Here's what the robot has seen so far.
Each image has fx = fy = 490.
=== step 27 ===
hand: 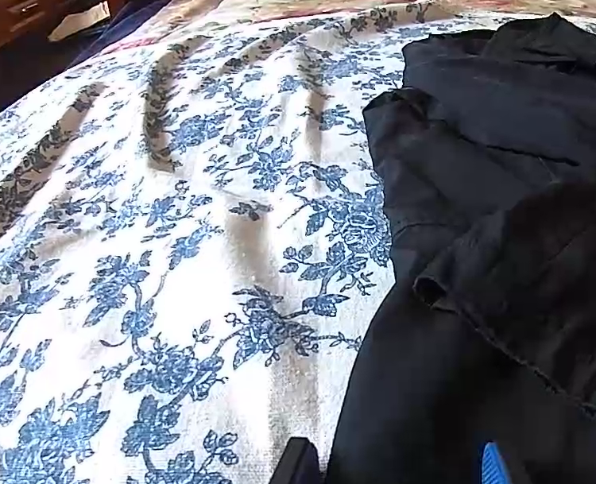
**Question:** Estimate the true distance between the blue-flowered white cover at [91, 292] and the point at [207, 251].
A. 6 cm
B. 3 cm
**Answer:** A

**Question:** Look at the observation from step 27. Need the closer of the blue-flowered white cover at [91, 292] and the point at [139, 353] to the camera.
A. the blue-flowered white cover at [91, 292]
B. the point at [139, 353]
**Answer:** B

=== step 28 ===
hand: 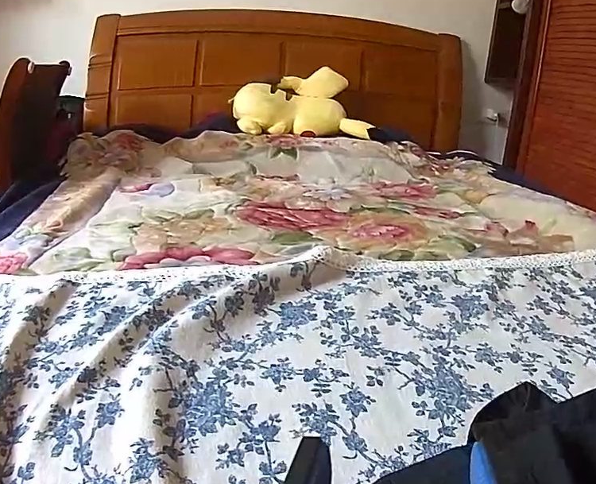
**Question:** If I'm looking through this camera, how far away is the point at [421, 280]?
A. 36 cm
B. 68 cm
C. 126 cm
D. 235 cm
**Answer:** B

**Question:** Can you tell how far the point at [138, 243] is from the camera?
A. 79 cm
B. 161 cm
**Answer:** A

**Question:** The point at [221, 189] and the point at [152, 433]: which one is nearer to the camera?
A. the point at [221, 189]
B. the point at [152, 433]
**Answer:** B

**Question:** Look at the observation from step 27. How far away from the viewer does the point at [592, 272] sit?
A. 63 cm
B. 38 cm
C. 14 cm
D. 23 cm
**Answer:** C

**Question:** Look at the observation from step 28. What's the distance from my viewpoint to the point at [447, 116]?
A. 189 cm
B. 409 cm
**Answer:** A

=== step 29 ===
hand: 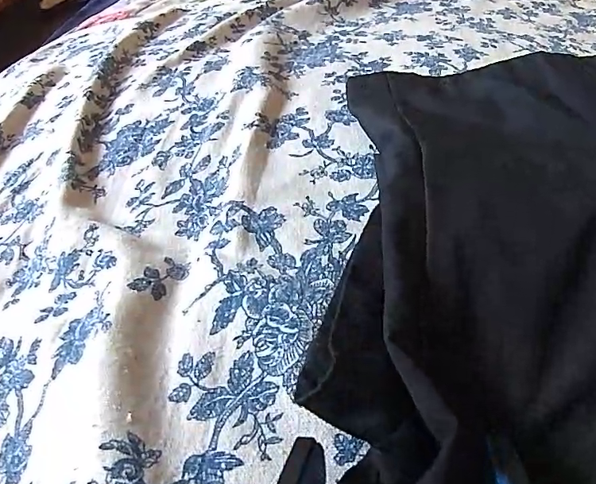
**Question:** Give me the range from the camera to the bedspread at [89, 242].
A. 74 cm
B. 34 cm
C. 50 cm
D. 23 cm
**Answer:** D

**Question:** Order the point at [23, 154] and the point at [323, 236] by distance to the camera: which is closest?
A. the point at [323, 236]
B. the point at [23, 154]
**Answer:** A

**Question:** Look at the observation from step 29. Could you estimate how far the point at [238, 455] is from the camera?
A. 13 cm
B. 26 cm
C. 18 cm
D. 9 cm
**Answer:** A

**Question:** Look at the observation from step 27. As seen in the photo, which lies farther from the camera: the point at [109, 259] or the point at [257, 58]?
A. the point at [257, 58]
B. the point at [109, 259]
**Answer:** A

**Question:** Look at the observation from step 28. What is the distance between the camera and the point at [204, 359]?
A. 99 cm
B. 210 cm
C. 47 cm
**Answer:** C

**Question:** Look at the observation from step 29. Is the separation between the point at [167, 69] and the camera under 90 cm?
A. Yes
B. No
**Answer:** A

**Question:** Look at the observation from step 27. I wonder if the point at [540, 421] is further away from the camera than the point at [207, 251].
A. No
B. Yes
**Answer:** A

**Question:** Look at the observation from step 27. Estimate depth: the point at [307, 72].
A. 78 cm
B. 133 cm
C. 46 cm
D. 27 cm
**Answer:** C

